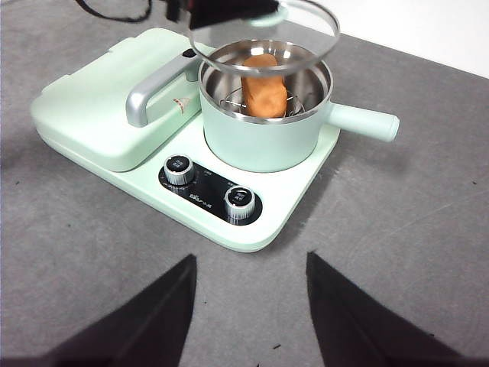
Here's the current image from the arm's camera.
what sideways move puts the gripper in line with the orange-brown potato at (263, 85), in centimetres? 1.5 cm to the right
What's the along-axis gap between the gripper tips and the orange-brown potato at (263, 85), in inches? 12.1 in
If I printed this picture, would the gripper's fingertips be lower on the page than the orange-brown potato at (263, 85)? yes
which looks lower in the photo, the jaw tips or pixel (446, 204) the jaw tips
